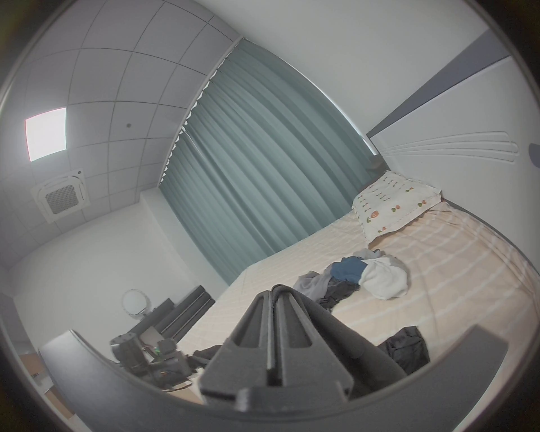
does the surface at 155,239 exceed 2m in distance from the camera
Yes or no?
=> yes
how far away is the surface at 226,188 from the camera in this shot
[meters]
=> ~2.051m
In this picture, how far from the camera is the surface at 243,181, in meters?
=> ~1.892m
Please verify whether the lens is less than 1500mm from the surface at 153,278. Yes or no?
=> no
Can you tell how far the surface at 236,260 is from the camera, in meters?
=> ~2.520m
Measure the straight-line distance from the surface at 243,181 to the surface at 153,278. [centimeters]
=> ~258.7cm
